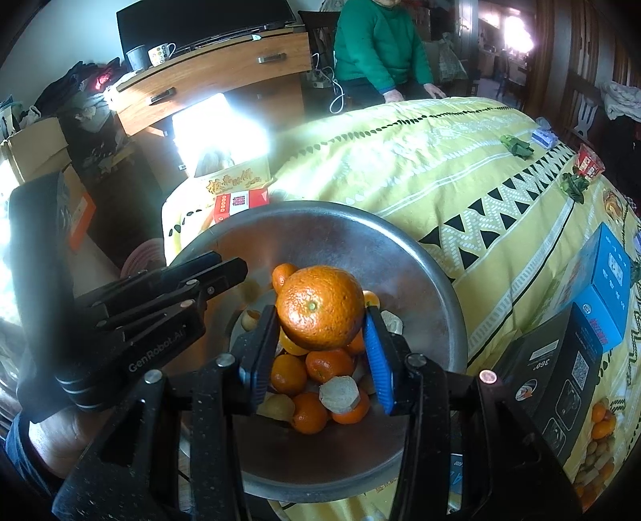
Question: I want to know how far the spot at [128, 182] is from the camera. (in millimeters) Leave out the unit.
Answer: 820

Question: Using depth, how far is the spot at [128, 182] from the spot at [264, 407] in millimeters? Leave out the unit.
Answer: 1109

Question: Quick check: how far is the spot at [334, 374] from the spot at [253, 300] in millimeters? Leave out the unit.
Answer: 132

